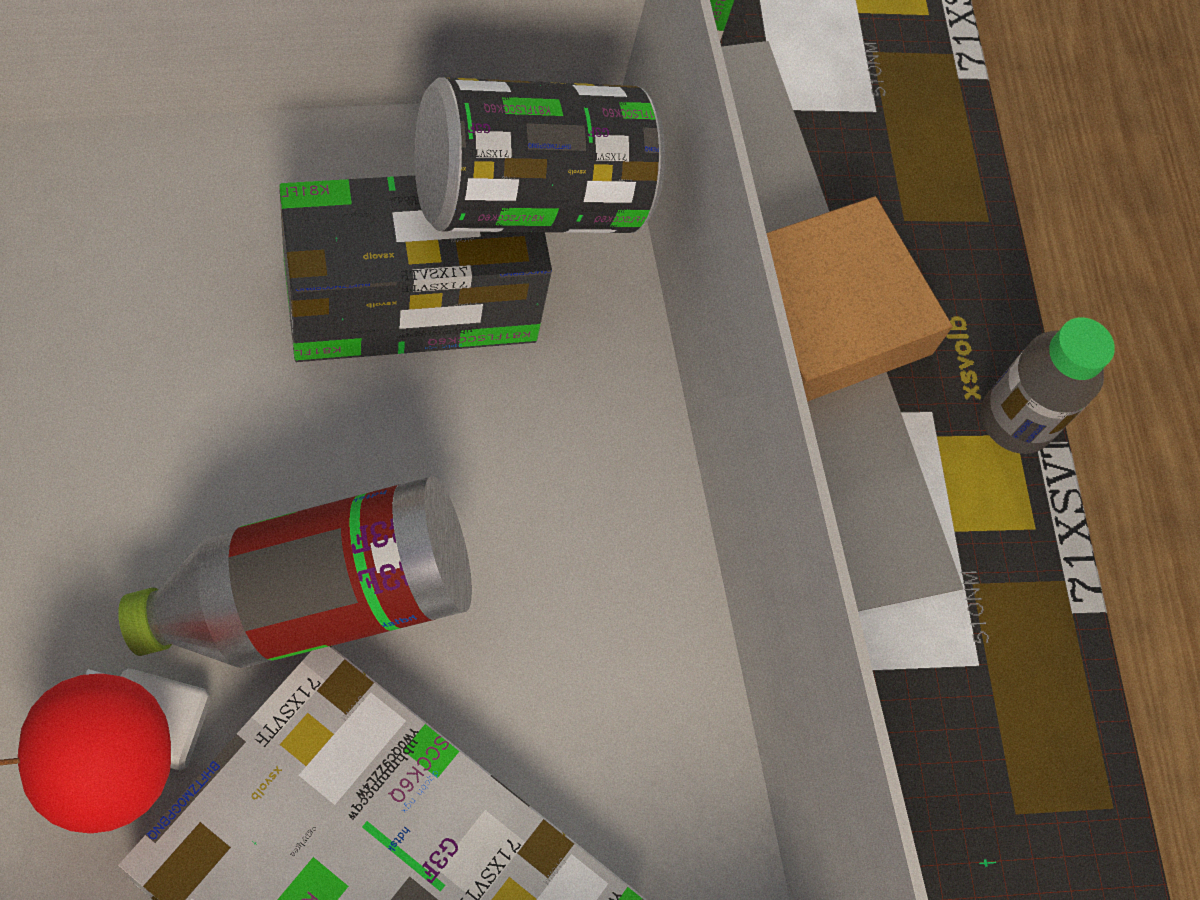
Input: In this picture, how far from the camera is the bottle at pixel (1047, 386)?
A) 61 inches
B) 18 inches
C) 10 inches
D) 33 inches
Output: D) 33 inches
Input: Estimate how far from the lens the box at pixel (401, 274) is.
A) 31 inches
B) 62 inches
C) 44 inches
D) 22 inches
Output: A) 31 inches
Input: Work out how far the can at pixel (537, 156) is from the camera's viewpoint.
A) 30 inches
B) 20 inches
C) 13 inches
D) 45 inches
Output: A) 30 inches
Input: Identify the one closer to the camera: the spot at (994, 265) or the spot at (39, 831).
A) the spot at (39, 831)
B) the spot at (994, 265)
Output: A) the spot at (39, 831)
Input: Is the gap between the camera and the spot at (28, 433) smaller than 40 inches?
A) Yes
B) No
Output: A) Yes
Input: Range to the spot at (545, 340)?
A) 76 inches
B) 51 inches
C) 34 inches
D) 23 inches
Output: C) 34 inches
Input: Give me the direct distance from the bottle at pixel (1047, 386) to the can at pixel (537, 156).
A) 12 inches
B) 23 inches
C) 44 inches
Output: A) 12 inches
Input: Which lies at a shorter distance from the camera: the spot at (10, 148) or the spot at (75, 723)?
A) the spot at (10, 148)
B) the spot at (75, 723)
Output: B) the spot at (75, 723)
